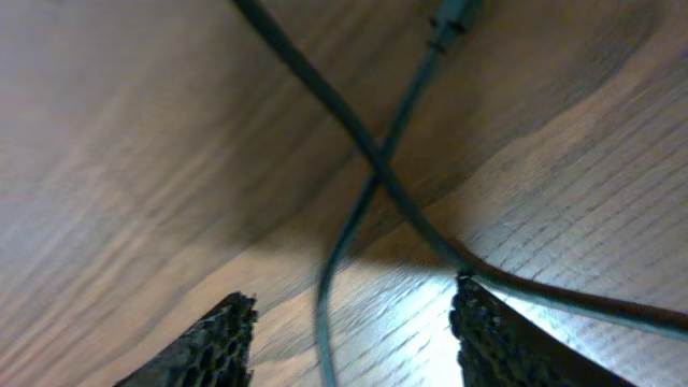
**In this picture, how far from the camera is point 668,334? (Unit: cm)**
Approximately 10.8 centimetres

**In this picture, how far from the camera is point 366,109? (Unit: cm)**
Approximately 11.7 centimetres

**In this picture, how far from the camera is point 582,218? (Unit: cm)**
Approximately 10.9 centimetres

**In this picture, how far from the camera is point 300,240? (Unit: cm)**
Approximately 12.8 centimetres

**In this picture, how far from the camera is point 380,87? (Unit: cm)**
Approximately 11.6 centimetres

